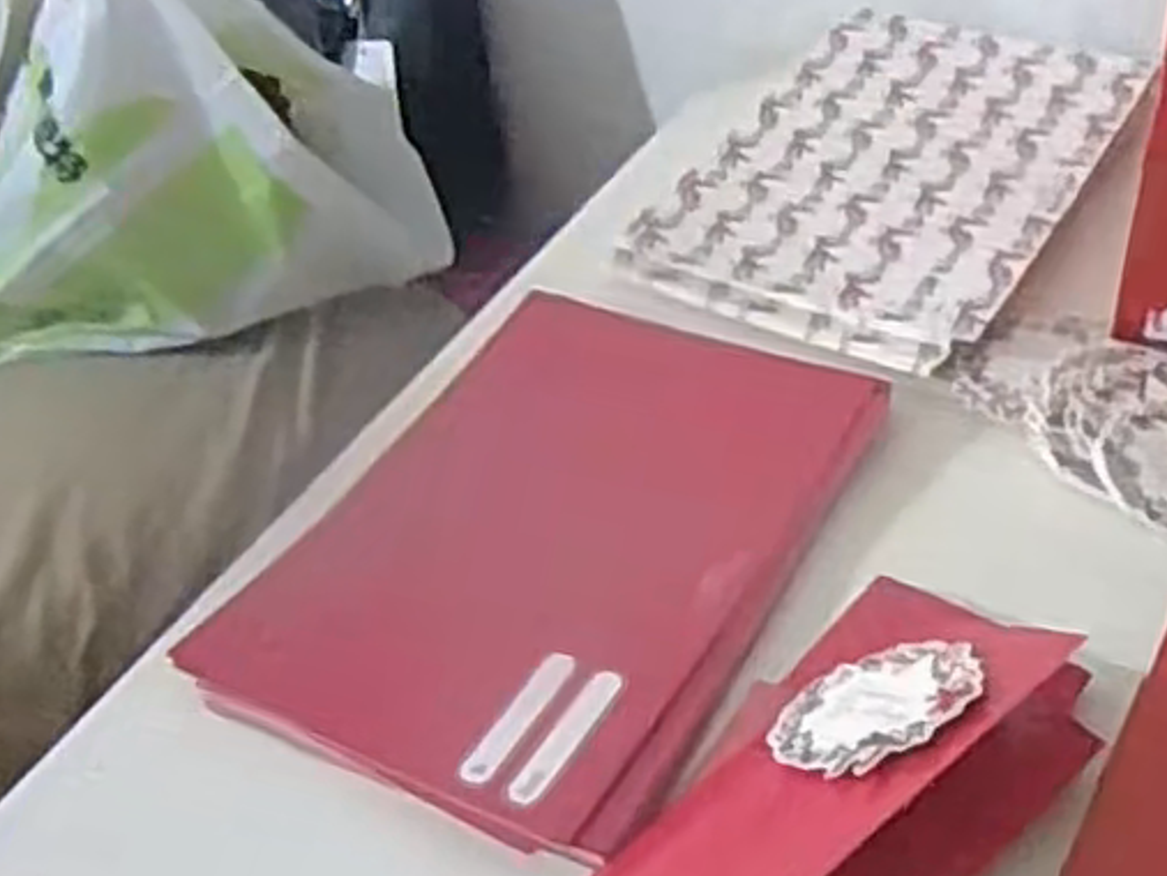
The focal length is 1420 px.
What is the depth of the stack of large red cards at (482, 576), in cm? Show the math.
Edges: (655, 322), (383, 783)
Real size ≈ 21.2 cm
Size in pixels = √((655 - 383)² + (783 - 322)²) = 535 px
Distance = focal length × real size / size in pixels = 1420 × 21.2 / 535 = 56.3 cm
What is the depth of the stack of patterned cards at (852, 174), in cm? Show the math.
Edges: (616, 257), (1151, 71)
Real size ≈ 28.3 cm
Size in pixels = √((1151 - 616)² + (257 - 71)²) = 566 px
Distance = focal length × real size / size in pixels = 1420 × 28.3 / 566 = 71.0 cm
